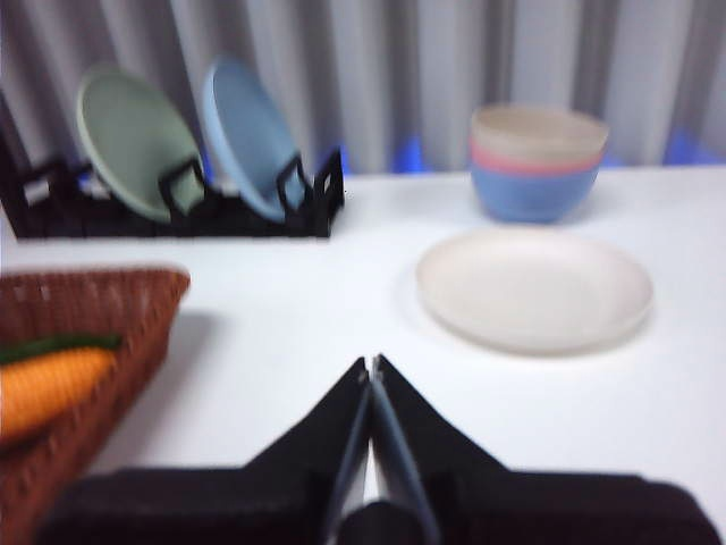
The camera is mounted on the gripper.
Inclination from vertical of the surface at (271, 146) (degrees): 21
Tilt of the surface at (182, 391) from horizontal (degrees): 0
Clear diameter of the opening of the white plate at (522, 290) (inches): 7
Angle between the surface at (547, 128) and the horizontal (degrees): 63
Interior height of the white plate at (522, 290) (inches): 1
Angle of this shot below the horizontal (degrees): 29
